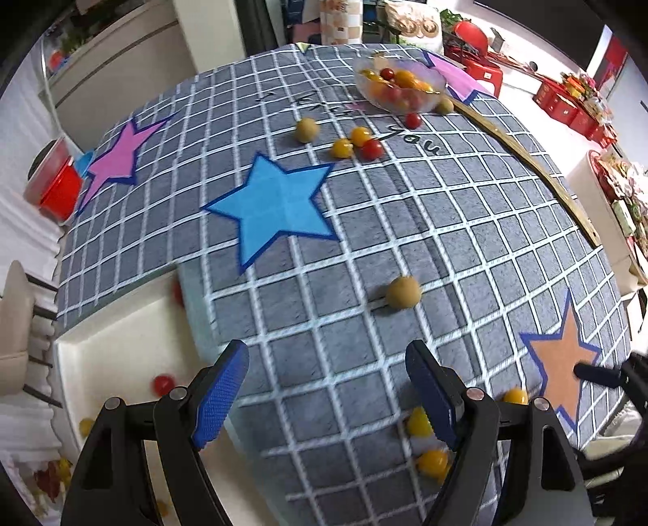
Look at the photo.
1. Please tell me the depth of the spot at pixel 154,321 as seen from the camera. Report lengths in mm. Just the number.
180
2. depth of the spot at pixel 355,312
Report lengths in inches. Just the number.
7.2
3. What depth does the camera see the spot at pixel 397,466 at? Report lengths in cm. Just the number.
14.1
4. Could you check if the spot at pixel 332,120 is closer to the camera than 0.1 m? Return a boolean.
False
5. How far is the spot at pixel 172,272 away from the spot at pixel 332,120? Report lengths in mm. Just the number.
237
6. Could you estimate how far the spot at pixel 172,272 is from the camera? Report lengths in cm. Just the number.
16.7
